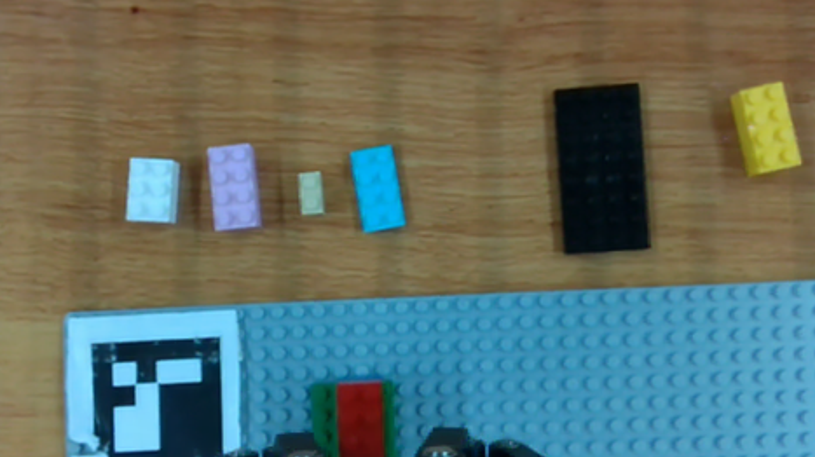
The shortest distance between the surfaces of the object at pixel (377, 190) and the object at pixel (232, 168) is 3.6 cm.
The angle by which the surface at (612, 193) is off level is 3°.
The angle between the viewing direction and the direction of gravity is 3°.
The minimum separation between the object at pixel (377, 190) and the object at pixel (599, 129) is 6.0 cm.
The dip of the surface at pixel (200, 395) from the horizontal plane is 0°.
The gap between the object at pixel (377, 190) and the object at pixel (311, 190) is 1.2 cm.
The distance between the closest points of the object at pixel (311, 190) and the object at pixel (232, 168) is 1.5 cm.
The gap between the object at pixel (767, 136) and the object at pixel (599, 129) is 3.3 cm.
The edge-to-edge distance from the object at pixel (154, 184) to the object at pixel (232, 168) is 1.2 cm.
